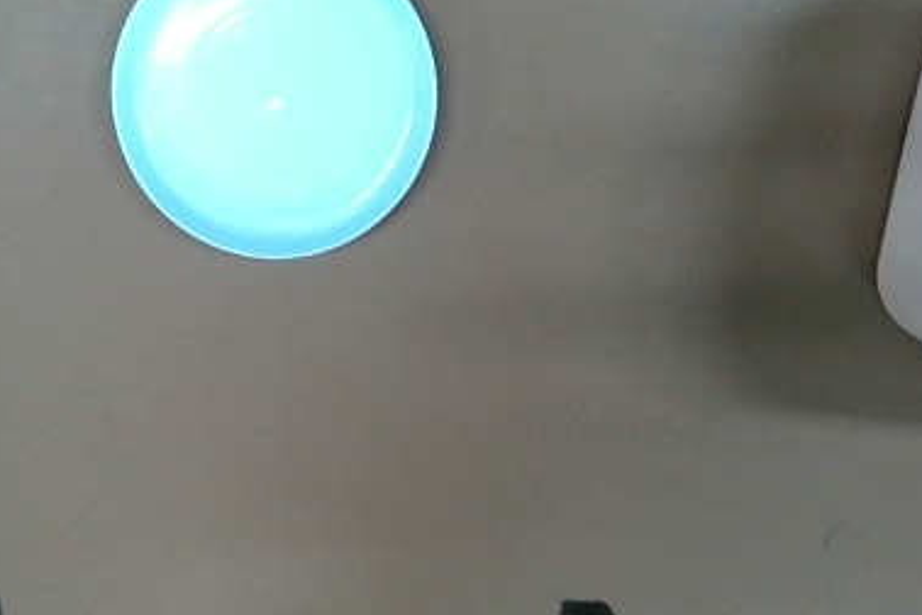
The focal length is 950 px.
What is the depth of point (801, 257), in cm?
57.1
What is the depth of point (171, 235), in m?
0.575
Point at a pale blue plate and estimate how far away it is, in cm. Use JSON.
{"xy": [274, 59], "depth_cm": 54.3}
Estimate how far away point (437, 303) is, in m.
0.582
